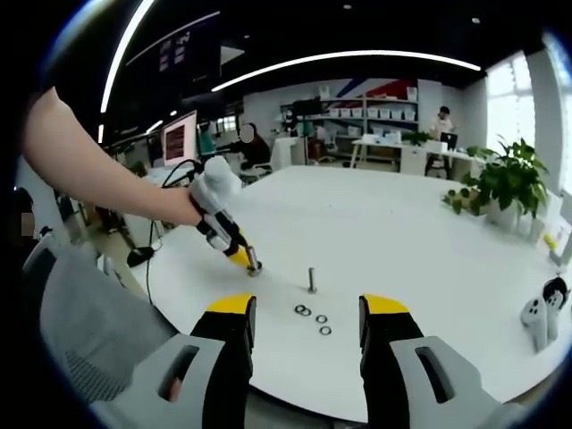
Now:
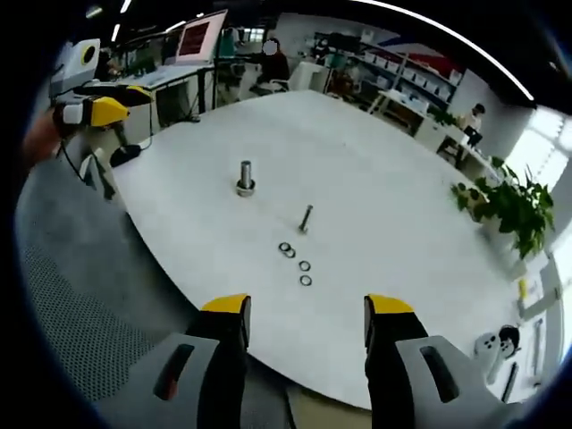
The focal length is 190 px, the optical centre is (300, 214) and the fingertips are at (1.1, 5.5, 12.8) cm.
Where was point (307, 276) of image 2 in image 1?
[326, 326]
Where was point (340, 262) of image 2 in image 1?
[354, 306]
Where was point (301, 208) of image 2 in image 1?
[307, 272]
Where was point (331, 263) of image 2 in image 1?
[345, 310]
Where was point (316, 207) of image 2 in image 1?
[320, 267]
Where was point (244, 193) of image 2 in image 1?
[254, 273]
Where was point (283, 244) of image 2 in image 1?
[298, 306]
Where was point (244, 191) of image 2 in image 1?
[254, 272]
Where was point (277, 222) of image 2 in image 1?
[288, 289]
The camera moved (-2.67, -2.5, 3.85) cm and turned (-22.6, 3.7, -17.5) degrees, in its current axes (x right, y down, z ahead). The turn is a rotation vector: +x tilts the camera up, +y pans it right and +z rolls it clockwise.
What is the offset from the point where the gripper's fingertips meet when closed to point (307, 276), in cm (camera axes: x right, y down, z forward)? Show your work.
In image 1: (326, 326)
Lens distortion: too large to triangulate
Estimated depth ≈ 27.2 cm
Right of the camera ≈ 1.2 cm
Down from the camera ≈ 9.3 cm
From the fingertips = (right, down, depth) − fingertips = (1.2, 9.3, 27.2) − (1.1, 5.5, 12.8) = (0.1, 3.8, 14.4) cm
Would closing now pinch that exact spot? no
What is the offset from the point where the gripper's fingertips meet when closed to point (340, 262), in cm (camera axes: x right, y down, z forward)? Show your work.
In image 1: (354, 306)
Lens distortion: too large to triangulate
Estimated depth ≈ 29.9 cm
Right of the camera ≈ 6.7 cm
Down from the camera ≈ 7.9 cm
From the fingertips = (right, down, depth) − fingertips = (6.7, 7.9, 29.9) − (1.1, 5.5, 12.8) = (5.6, 2.4, 17.1) cm
Would closing now pinch that exact spot? no
